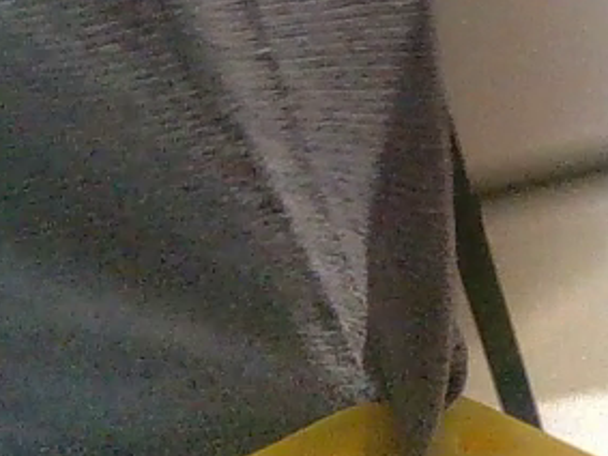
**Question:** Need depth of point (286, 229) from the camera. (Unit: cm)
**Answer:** around 8.4 cm

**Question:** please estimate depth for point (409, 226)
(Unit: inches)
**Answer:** around 3.2 in

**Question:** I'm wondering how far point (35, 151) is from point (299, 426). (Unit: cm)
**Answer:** around 4.1 cm

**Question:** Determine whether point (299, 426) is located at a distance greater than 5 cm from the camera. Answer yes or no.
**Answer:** yes

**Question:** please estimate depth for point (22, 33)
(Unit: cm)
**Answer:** around 7.5 cm

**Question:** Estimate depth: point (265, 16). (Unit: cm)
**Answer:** around 7.3 cm

